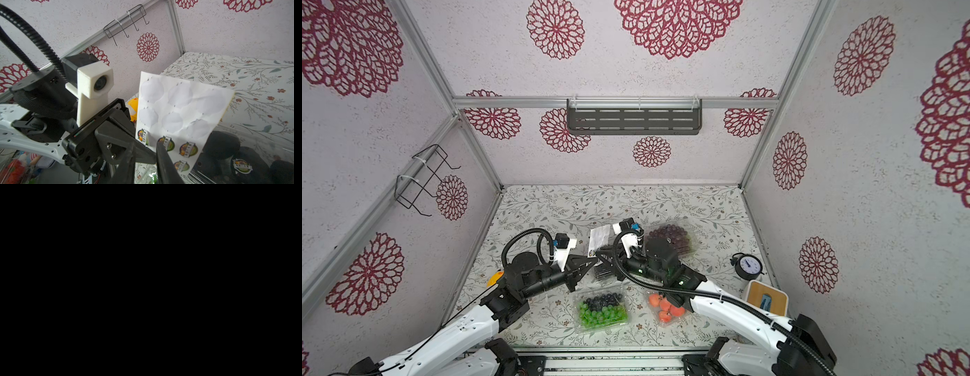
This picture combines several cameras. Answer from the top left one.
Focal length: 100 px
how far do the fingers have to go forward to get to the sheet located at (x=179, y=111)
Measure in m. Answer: 0.020 m in the pointing direction.
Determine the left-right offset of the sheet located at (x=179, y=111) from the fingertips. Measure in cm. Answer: Roughly 3.3 cm to the right for the sheet located at (x=179, y=111).
